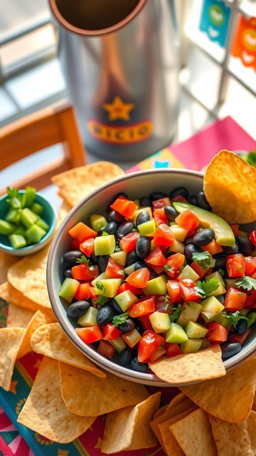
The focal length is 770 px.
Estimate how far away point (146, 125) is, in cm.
75.9
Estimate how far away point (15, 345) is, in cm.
59.8
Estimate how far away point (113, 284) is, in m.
0.56
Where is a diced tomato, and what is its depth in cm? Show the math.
Pixel: (149, 345)
Edges: (138, 360), (158, 335)
Size in pixels = √((158 − 138)² + (360 − 335)²) = 32 px
Physical size ≈ 2.3 cm
Depth = focal length × physical size / size in pixels = 770 × 2.3 / 32 = 55.3 cm
